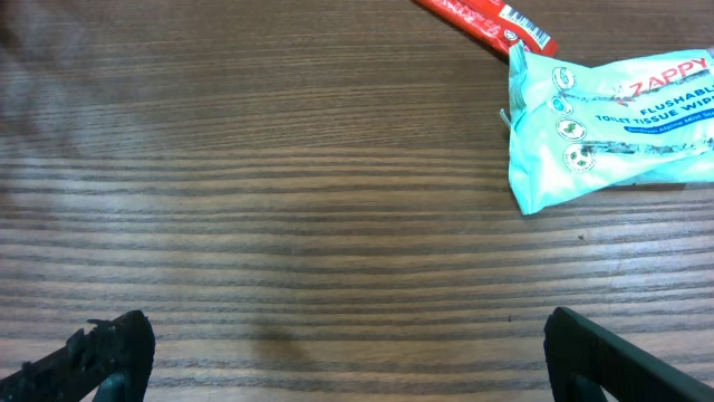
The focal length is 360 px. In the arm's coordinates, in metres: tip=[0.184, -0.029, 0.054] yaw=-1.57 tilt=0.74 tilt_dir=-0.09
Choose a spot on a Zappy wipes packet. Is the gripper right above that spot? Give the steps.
Zappy wipes packet: at (614, 121)
Going straight down, the gripper lands at: (341, 320)
Offset right in the picture ≈ 0.128 m
Offset up in the picture ≈ 0.094 m
Picture right, in the arm's axes = (cos(yaw), sin(yaw)) = (cos(-1.57), sin(-1.57)) = (0.001, -1.000)
Picture up, in the arm's axes = (-sin(yaw), cos(yaw)) = (1.000, 0.001)
Move = offset right × picture right + offset up × picture up = 0.128 × (0.001, -1.000) + 0.094 × (1.000, 0.001) = (0.094, -0.128) m
Goal = tip + move = (0.184, -0.029) + (0.094, -0.128) = (0.278, -0.157) m
Length of the move = √(0.094² + (-0.128)²) = 0.159 m
Lined up (within 0.02 m)? 0.159 ≥ 0.02, so no
